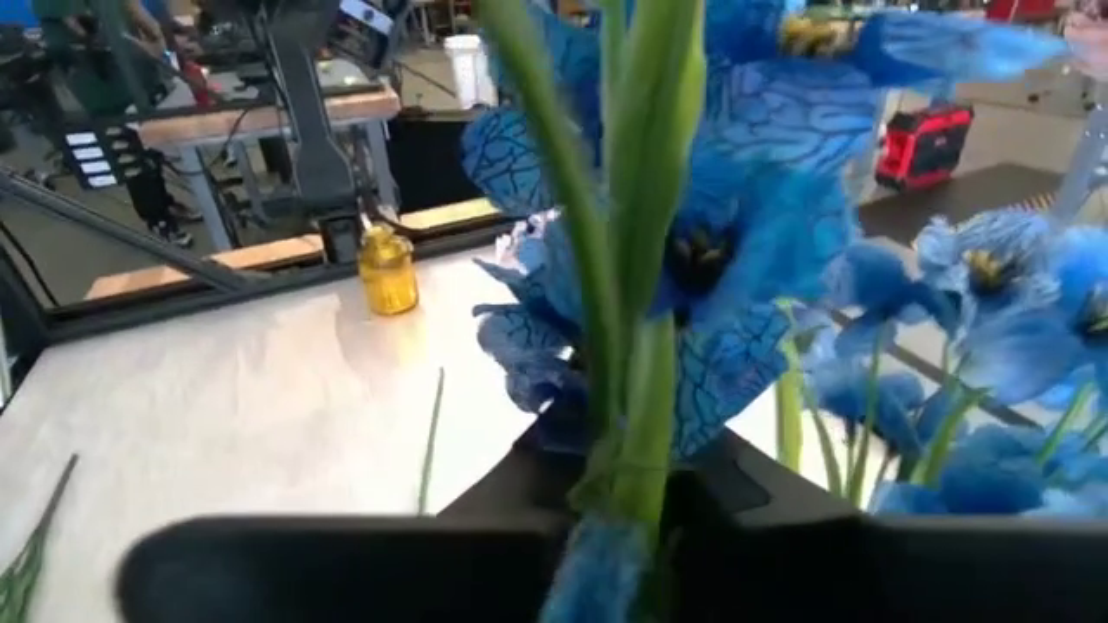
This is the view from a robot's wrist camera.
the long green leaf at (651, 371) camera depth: 7 centimeters
